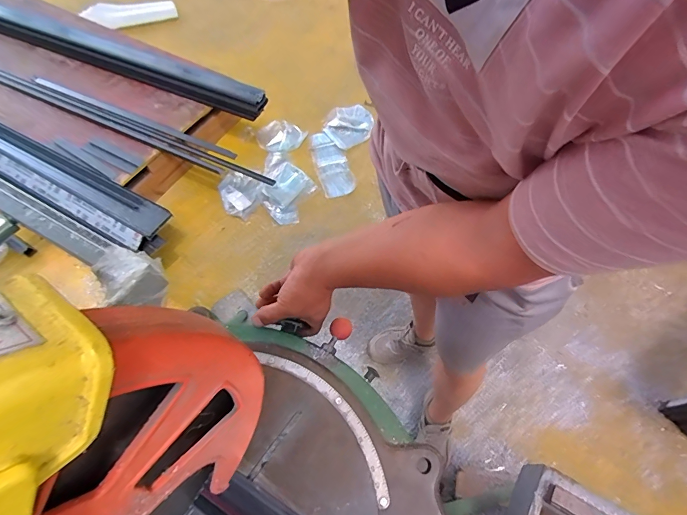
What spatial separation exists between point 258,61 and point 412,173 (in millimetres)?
1810

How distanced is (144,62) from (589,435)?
1990 mm

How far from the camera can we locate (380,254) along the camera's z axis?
1.314 ft

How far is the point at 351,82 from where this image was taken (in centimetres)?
185.7

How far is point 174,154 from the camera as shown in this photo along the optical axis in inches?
62.04

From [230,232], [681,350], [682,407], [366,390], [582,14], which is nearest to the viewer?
[582,14]

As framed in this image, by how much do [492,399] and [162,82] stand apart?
1658 mm

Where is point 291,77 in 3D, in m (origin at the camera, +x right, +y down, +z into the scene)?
(-0.242, -0.867, 1.890)

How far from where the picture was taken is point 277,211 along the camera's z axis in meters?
1.529

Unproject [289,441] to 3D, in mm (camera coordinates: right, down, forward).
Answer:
(-60, 208, 446)

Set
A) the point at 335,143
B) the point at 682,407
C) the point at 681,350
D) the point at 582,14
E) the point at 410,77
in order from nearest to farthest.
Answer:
the point at 582,14
the point at 410,77
the point at 682,407
the point at 681,350
the point at 335,143

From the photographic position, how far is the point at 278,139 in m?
1.695

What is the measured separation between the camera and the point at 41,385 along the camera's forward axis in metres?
0.113

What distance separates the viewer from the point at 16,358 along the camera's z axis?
0.111 meters

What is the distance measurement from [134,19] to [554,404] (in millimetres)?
2591

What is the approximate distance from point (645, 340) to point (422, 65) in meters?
1.340

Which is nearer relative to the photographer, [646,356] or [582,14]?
[582,14]

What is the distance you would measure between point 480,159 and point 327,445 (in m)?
0.345

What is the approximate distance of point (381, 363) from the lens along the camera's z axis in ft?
4.025

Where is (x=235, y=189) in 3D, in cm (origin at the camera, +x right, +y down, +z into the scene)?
(-42.6, -27.1, 158.9)

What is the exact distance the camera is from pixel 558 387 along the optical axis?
3.814ft

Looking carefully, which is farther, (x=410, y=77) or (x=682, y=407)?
(x=682, y=407)

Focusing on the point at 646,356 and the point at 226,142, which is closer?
the point at 646,356
